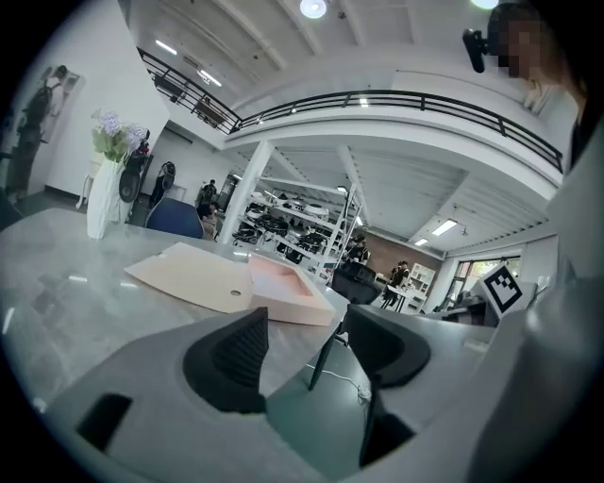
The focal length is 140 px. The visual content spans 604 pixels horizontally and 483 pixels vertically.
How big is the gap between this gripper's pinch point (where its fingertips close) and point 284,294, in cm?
27.5

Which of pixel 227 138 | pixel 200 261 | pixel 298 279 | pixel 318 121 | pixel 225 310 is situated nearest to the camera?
pixel 225 310

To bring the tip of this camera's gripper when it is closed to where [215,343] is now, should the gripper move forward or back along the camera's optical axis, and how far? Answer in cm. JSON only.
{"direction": "back", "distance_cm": 6.1}

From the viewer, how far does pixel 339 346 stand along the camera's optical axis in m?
1.258

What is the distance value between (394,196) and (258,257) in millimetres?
3587

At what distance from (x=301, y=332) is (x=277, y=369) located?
0.128 m

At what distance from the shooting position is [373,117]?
139.2cm

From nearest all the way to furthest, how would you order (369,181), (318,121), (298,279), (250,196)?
(298,279), (318,121), (250,196), (369,181)

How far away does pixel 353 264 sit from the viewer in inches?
57.01

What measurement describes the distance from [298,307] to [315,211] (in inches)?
64.81

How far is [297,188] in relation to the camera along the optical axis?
2259 millimetres

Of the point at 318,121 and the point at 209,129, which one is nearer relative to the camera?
the point at 318,121

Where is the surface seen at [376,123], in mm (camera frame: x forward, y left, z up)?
(1427, -892, 1493)

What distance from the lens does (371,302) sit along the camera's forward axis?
1.335 meters

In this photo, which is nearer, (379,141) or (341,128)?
(379,141)

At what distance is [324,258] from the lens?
160.9 cm

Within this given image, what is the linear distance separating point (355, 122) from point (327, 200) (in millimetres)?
1261

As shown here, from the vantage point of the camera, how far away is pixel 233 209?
254.8 cm

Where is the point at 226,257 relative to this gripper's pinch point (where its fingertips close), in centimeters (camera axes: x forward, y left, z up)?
(45.2, 35.6, -2.7)

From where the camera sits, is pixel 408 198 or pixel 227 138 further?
pixel 227 138

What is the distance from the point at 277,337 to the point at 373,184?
3.538m

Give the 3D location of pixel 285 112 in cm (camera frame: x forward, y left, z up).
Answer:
(294.3, 55.3, 325.7)

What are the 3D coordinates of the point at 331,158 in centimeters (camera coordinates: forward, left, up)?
(282.0, -53.8, 174.9)

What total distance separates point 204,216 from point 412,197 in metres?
5.072

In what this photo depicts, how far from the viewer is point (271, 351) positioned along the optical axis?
0.738 ft

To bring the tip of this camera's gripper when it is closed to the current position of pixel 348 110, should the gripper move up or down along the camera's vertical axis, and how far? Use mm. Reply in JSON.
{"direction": "up", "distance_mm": 1846}

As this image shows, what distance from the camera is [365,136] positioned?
150.1cm
